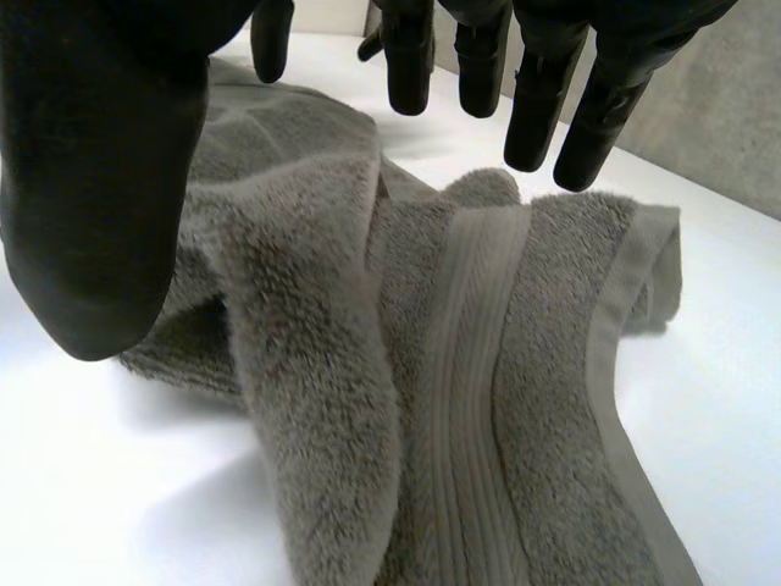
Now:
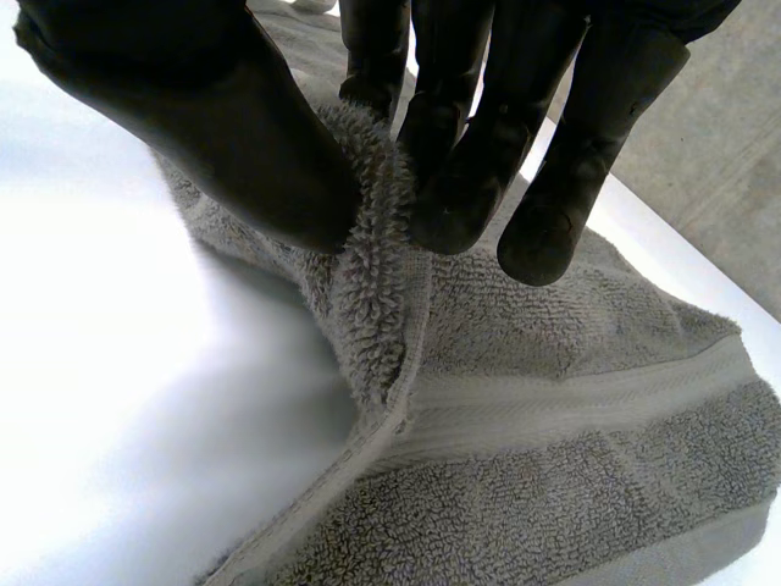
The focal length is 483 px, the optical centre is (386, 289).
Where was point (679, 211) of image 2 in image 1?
[632, 136]
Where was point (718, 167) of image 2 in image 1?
[655, 85]
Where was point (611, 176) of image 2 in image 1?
[559, 122]
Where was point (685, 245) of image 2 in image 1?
[648, 166]
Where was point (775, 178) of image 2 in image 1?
[710, 80]
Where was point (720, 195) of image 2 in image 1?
[665, 110]
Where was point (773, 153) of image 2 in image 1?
[700, 57]
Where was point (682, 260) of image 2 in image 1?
[651, 181]
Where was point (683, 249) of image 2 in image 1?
[648, 170]
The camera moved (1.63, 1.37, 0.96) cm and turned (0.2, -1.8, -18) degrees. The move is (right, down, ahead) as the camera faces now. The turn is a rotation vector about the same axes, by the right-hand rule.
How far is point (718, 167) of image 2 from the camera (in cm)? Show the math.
Same point in image 1: (655, 85)
Lens distortion: small
Without the rotation = (655, 85) rotated by (-0.2, 1.8, 18) degrees = (726, 180)
Parallax in y = 180 − 167 = 13 px
Pixels from centre = 180 − 289 = -109 px
Depth = (focal length × move down − pixels from centre × move ahead) ÷ parallax = (483 × 1.37 − (-109) × 0.96) ÷ 13 = (661.71 − (-104.64)) ÷ 13 = 766.35 ÷ 13 = 59.0 cm
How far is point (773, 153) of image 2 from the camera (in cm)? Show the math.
Same point in image 1: (700, 57)
Lens distortion: small
Without the rotation = (700, 57) rotated by (-0.2, 1.8, 18) degrees = (779, 167)
Parallax in y = 167 − 153 = 14 px
Pixels from centre = 167 − 289 = -122 px
Depth = (focal length × move down − pixels from centre × move ahead) ÷ parallax = (483 × 1.37 − (-122) × 0.96) ÷ 14 = (661.71 − (-117.12)) ÷ 14 = 778.83 ÷ 14 = 55.6 cm
